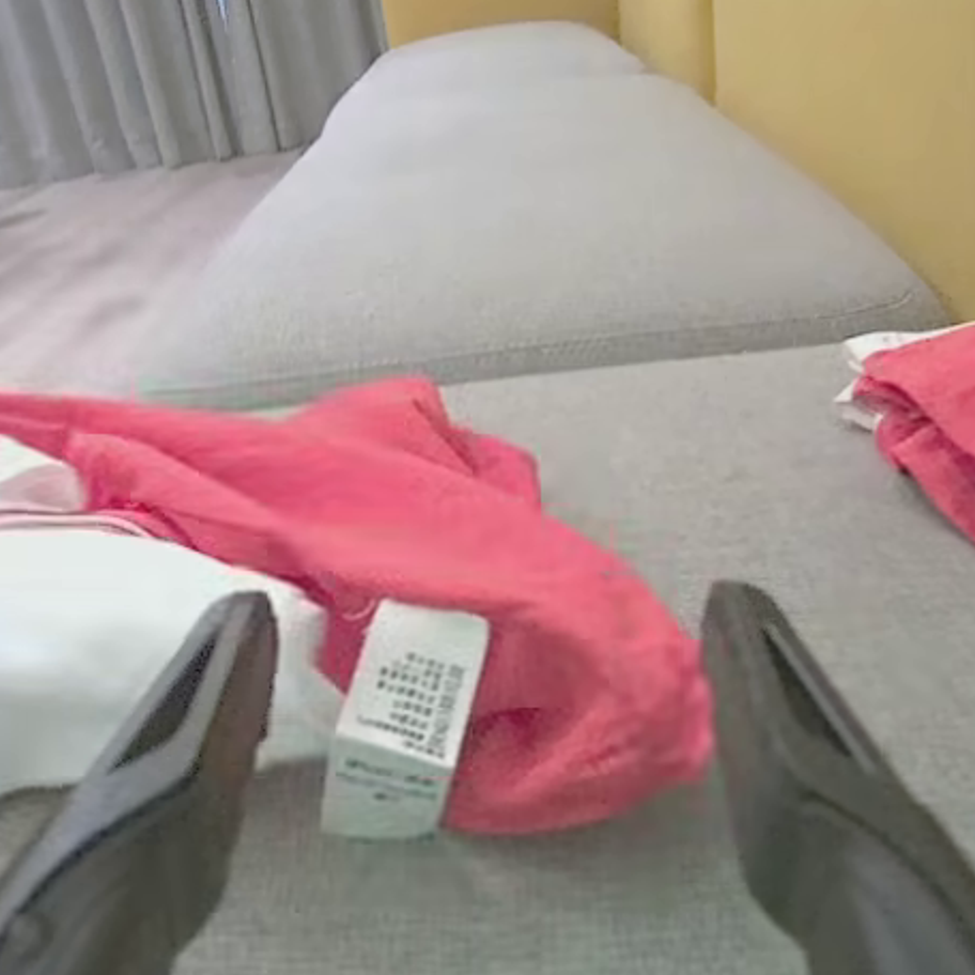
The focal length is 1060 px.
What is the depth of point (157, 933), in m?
0.079
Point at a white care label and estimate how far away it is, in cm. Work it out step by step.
Location: (420, 657)
Edge pixels: (371, 837), (432, 610)
Size in the image = sqrt((432 - 371)**2 + (837 - 610)**2) = 235 px
Actual size ~ 5.2 cm
Distance = focal length * actual size / size in the image = 1060 * 5.2 / 235 = 23.5 cm
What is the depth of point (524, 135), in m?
1.066
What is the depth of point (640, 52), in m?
2.055
